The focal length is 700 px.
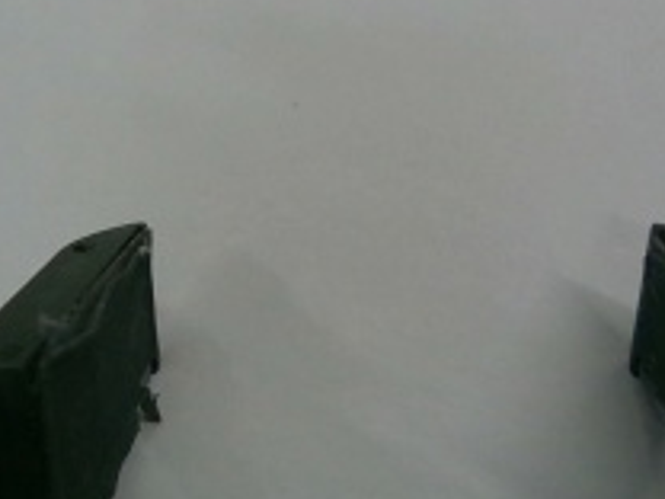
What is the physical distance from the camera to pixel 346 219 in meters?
0.120

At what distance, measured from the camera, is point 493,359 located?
10.9 centimetres

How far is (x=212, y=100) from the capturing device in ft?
0.428

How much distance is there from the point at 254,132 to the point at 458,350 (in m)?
0.053

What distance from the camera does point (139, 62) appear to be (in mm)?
135

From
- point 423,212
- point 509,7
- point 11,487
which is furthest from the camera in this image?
point 509,7

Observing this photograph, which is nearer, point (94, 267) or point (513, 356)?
point (94, 267)

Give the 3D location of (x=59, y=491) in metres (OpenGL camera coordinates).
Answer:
(-0.025, -0.022, -0.063)

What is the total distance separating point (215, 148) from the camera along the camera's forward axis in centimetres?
12.6

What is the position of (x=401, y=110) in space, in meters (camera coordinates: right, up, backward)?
(0.013, 0.026, -0.130)

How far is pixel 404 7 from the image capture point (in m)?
0.143

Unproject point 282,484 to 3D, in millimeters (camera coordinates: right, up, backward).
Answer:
(-7, -34, -101)

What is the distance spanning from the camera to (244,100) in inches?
5.13

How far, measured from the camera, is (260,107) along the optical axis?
0.426 ft

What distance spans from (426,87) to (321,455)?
7.1 centimetres

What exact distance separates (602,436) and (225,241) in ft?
0.219

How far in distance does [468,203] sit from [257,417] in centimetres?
5.1

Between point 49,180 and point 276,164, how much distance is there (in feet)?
0.131

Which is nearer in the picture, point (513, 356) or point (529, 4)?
point (513, 356)

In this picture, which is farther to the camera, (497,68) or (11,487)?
(497,68)

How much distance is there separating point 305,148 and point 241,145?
12 mm

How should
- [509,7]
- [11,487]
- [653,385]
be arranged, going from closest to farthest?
1. [11,487]
2. [653,385]
3. [509,7]

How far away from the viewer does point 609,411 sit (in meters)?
0.106
